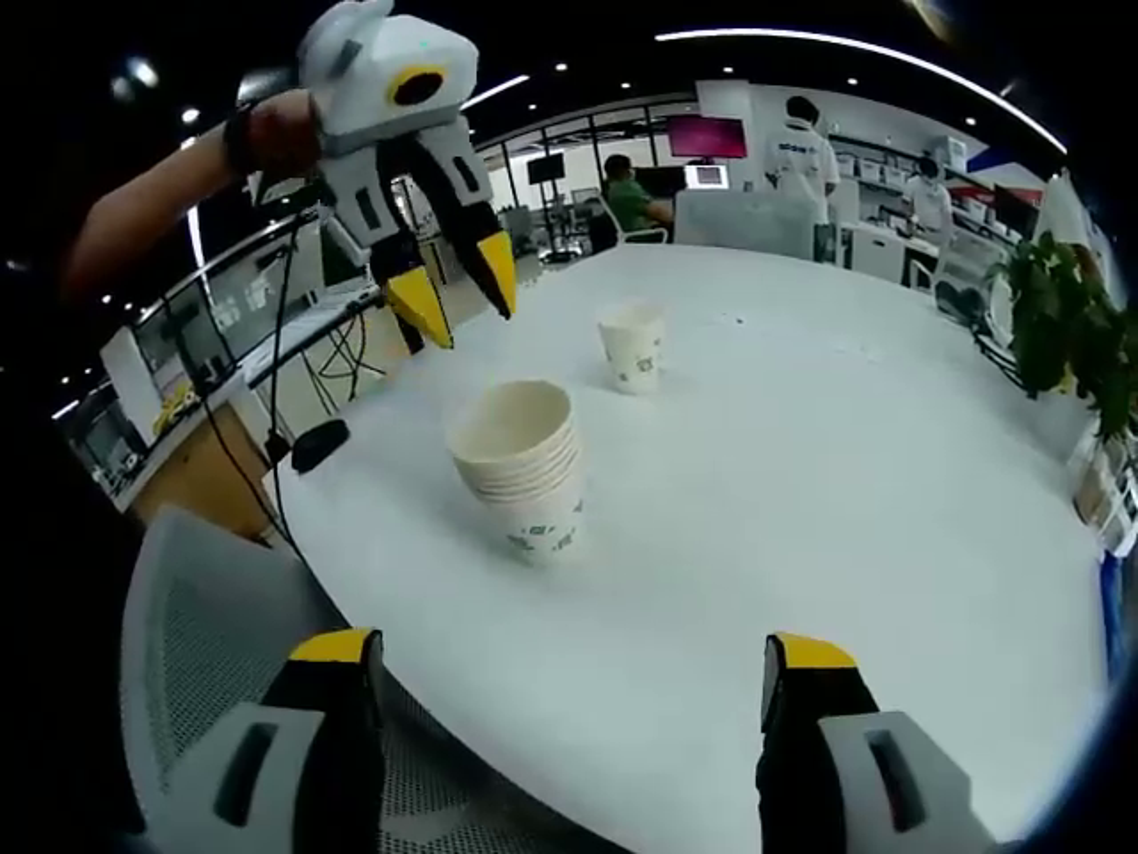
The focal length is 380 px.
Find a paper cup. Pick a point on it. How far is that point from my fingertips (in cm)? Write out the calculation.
Where the fingertips would meet: at (603, 604), depth: about 12.8 cm
Paper cup: at (630, 328), depth: about 34.1 cm
Forward = object depth - fingertip depth = 34.1 - 12.8 = 21.3 cm
Right of the fingertips: about 4.4 cm
Down from the fingertips: about -17.4 cm
Distance = sqrt(forward^2 + right^2 + down^2) = sqrt(21.3^2 + 4.4^2 + (-17.4)^2) = 27.9 cm
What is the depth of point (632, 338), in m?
0.348
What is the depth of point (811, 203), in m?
0.709
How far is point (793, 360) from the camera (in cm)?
41.2
